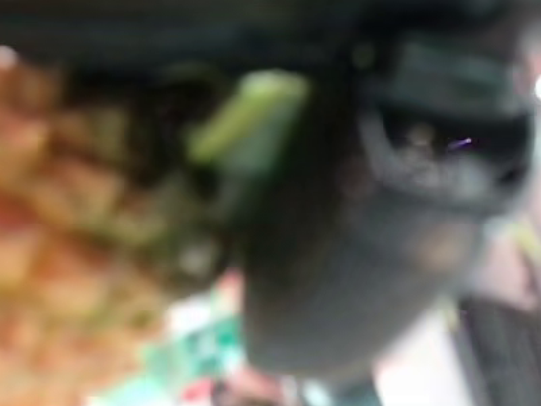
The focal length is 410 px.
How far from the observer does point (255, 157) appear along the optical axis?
0.08m

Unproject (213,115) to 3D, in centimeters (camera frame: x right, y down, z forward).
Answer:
(-1.1, -1.6, 7.5)

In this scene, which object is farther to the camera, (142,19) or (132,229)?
(132,229)

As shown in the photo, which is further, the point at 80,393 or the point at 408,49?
the point at 80,393

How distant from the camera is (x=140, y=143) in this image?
0.07 meters

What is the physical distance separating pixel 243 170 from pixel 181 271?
0.97 inches

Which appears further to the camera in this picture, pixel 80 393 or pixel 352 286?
pixel 80 393

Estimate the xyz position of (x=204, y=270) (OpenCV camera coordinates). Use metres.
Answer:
(-0.014, 0.014, 0.085)

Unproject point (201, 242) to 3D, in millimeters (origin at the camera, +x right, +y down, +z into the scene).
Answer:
(-14, 8, 83)

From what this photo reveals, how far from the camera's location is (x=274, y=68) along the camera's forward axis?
6.4 cm

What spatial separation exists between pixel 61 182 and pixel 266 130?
0.04 metres

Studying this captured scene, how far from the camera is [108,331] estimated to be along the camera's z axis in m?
0.08

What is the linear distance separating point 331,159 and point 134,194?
4.0cm

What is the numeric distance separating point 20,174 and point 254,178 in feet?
0.14

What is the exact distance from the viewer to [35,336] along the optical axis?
0.07 m

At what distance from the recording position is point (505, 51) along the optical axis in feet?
0.20

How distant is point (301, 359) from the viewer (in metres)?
0.08

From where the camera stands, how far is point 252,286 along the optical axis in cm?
8.0

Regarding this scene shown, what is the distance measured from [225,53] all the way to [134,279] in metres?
0.05

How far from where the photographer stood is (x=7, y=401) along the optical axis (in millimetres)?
81

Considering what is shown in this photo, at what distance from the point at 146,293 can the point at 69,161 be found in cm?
3.1
